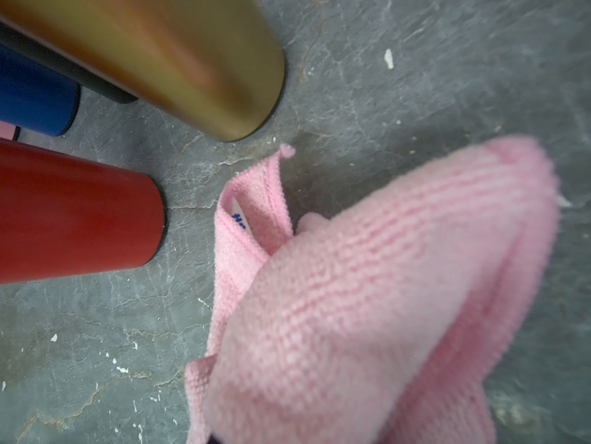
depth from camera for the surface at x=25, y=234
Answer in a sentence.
The surface at x=25, y=234 sits 93mm from the camera.
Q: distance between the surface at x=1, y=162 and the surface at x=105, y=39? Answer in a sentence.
Measured point to point, the surface at x=1, y=162 and the surface at x=105, y=39 are 73mm apart.
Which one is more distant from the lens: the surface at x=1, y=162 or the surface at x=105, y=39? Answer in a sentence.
In this photo, of the surface at x=1, y=162 and the surface at x=105, y=39, the more distant one is the surface at x=1, y=162.
